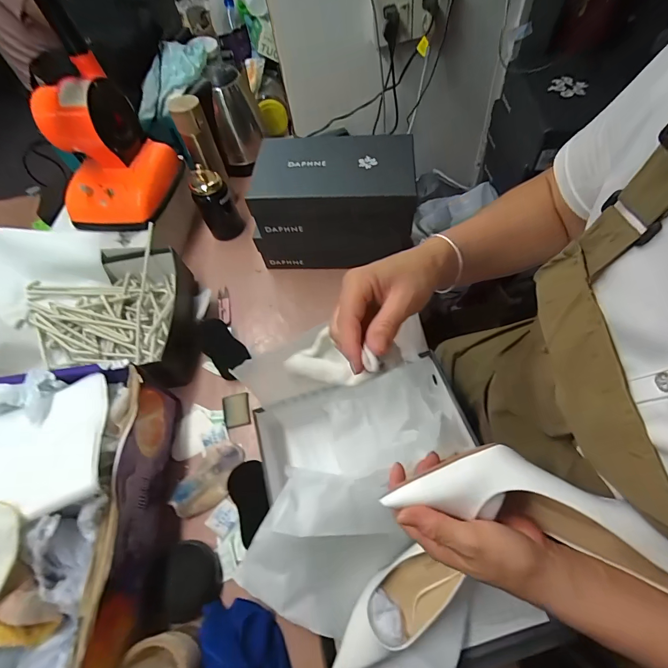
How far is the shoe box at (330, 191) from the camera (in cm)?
67.9
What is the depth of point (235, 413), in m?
0.615
